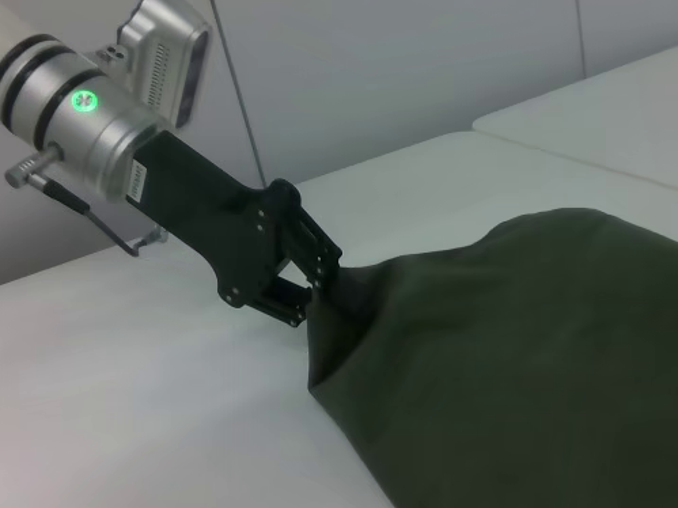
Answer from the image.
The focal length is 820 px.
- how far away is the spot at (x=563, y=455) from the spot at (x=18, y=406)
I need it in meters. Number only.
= 0.339
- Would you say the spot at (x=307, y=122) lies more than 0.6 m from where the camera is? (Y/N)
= Y
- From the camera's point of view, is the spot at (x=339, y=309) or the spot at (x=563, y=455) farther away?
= spot at (x=339, y=309)
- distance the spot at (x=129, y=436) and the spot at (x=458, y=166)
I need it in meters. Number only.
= 0.410
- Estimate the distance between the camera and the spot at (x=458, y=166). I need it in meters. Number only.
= 0.752
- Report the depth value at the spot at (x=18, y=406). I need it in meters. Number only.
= 0.524
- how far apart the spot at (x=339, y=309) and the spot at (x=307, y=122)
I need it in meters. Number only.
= 0.385
